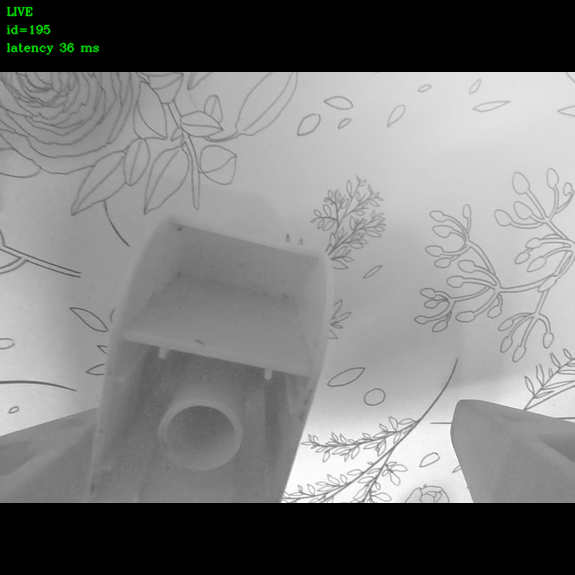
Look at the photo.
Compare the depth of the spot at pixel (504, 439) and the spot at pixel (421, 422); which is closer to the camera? The spot at pixel (504, 439)
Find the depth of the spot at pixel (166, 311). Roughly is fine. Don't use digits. Six centimetres
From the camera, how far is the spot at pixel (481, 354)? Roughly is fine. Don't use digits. Ten centimetres
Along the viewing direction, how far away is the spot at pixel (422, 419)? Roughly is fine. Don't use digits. Eleven centimetres
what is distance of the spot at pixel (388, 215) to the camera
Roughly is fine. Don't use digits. Nine centimetres
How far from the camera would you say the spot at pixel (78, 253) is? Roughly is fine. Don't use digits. Nine centimetres
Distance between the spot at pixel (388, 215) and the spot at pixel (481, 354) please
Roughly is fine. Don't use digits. Five centimetres
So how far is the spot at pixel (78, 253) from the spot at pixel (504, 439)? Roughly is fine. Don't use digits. Eleven centimetres
